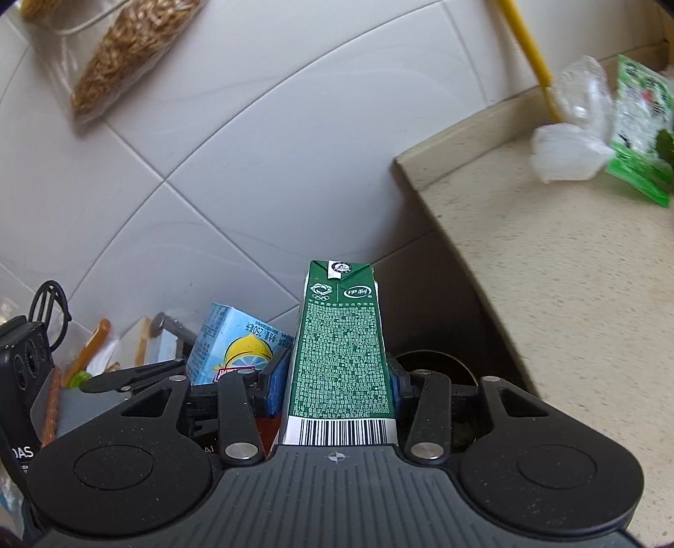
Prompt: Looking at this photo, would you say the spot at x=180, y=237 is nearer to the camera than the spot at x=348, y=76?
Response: No

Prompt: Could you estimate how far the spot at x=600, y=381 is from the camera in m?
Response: It's 0.130m away.

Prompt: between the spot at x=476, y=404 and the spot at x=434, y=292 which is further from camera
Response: I think the spot at x=434, y=292.

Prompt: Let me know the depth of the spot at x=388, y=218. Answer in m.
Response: 0.337m from the camera.

